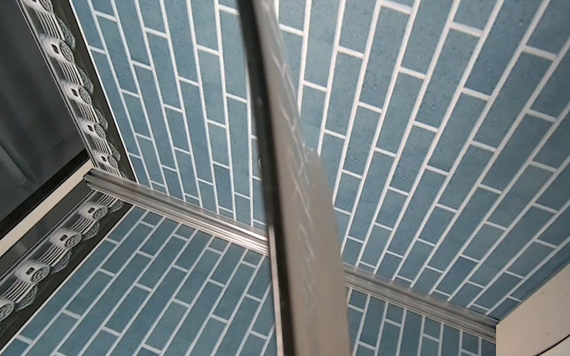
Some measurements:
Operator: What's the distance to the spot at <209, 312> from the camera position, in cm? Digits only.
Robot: 70.2
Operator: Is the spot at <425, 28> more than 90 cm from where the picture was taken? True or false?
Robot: false
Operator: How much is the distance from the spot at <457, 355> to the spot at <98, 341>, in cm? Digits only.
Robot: 68.4
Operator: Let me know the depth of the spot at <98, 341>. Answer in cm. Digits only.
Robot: 66.0
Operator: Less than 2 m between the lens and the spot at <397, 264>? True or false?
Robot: true
